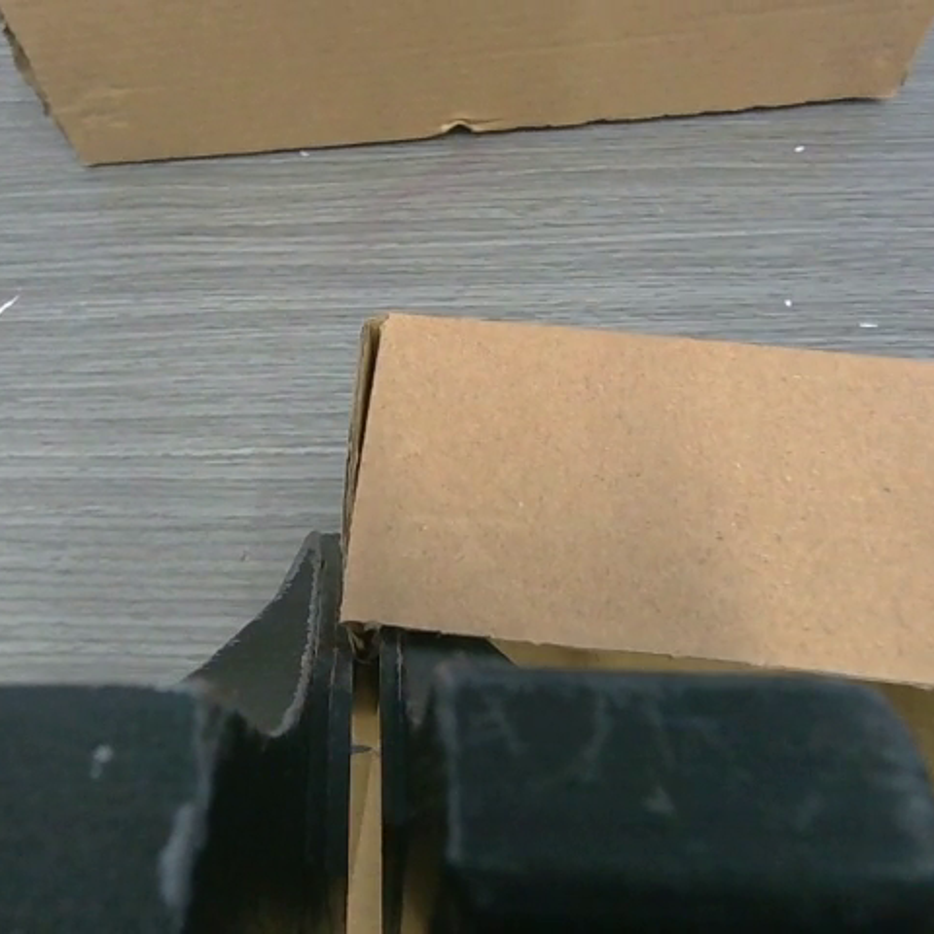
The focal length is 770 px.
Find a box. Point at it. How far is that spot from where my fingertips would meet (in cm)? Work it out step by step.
Where the fingertips would meet: at (364, 565), depth ≈ 14.9 cm
Box: at (143, 78), depth ≈ 21.9 cm
Ahead = object depth − fingertip depth = 21.9 − 14.9 = 7.0 cm
Right of the fingertips ≈ -6.5 cm
Down from the fingertips ≈ -13.1 cm
Distance = √(ahead² + right² + down²) = √(7.0² + (-6.5)² + (-13.1)²) = 16.2 cm
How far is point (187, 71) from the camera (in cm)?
21.7
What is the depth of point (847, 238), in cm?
22.0
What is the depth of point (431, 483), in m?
0.102
